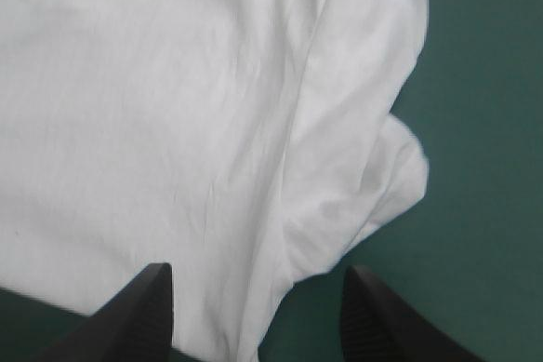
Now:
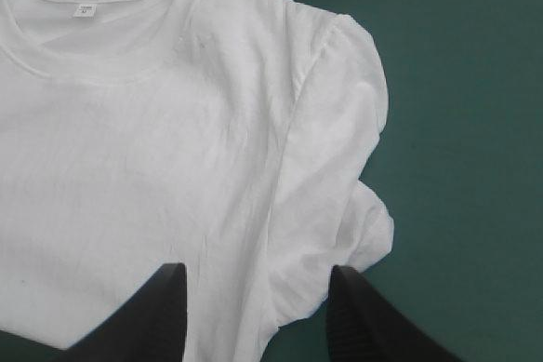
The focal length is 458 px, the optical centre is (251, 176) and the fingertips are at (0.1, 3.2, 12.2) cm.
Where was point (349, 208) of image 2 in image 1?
[377, 146]
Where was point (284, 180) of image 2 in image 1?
[301, 113]
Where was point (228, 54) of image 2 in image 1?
out of view
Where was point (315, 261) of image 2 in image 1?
[336, 209]
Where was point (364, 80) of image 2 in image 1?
out of view
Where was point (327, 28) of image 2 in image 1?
out of view
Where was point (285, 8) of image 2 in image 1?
out of view
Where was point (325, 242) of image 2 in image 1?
[348, 187]
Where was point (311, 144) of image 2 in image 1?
[334, 70]
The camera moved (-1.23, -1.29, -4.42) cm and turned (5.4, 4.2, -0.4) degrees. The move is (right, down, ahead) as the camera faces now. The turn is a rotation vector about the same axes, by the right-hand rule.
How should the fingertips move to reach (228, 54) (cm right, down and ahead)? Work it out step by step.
Same point in image 1: out of view, so can't triangulate
Estimated depth ≈ 32.7 cm
Right of the camera = (x − centre x) × depth ÷ focal length = (228 − 251) × 32.7 ÷ 458 = -1.6 cm
Down from the camera = (y − centre y) × depth ÷ focal length = (54 − 176) × 32.7 ÷ 458 = -8.7 cm
Offset = (right, down, depth) − fingertips = (-1.6, -8.7, 32.7) − (0.1, 3.2, 12.2) = (-1.7, -11.9, 20.5) cm
Between the fingers? no
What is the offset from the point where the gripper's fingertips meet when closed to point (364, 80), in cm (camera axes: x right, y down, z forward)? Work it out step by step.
Same point in image 1: out of view, so can't triangulate
Estimated depth ≈ 31.9 cm
Right of the camera = (x − centre x) × depth ÷ focal length = (364 − 251) × 31.9 ÷ 458 = 7.9 cm
Down from the camera = (y − centre y) × depth ÷ focal length = (80 − 176) × 31.9 ÷ 458 = -6.7 cm
Offset = (right, down, depth) − fingertips = (7.9, -6.7, 31.9) − (0.1, 3.2, 12.2) = (7.8, -9.9, 19.7) cm
Between the fingers? no
